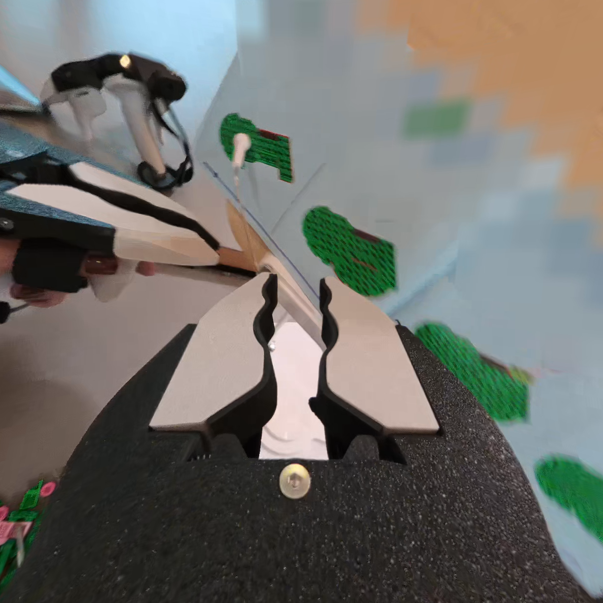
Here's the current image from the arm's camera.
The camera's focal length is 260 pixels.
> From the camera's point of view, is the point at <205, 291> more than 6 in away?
yes
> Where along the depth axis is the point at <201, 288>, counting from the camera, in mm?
Estimated at 338 mm.
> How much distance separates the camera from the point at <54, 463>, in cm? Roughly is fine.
Approximately 19 cm.
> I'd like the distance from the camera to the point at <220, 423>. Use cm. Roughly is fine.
6 cm or so.
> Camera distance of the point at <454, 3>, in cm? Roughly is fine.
Maybe 12 cm.
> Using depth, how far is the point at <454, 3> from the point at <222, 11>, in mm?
Around 1417 mm, point to point.
